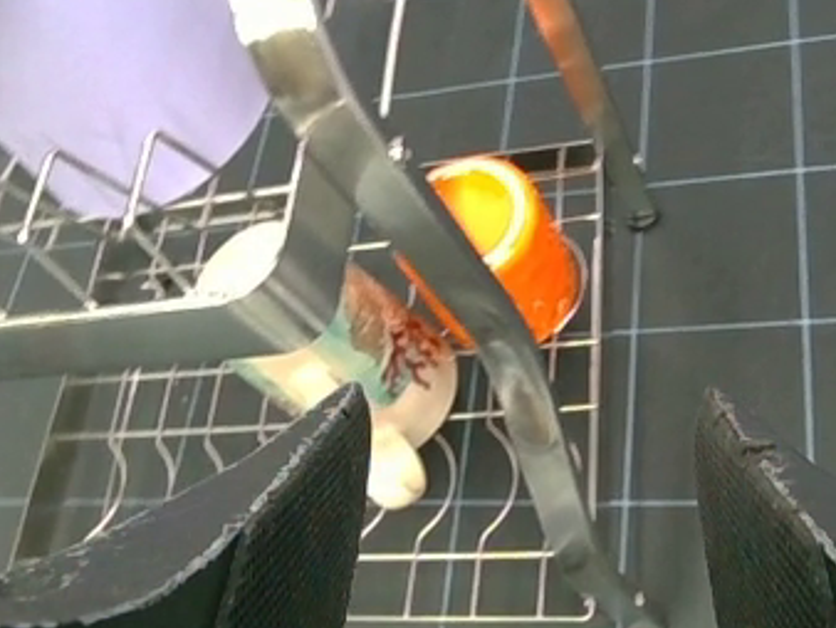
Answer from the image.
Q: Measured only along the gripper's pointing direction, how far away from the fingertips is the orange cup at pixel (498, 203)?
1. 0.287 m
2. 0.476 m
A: 1.
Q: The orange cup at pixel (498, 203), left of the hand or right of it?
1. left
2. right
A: 1.
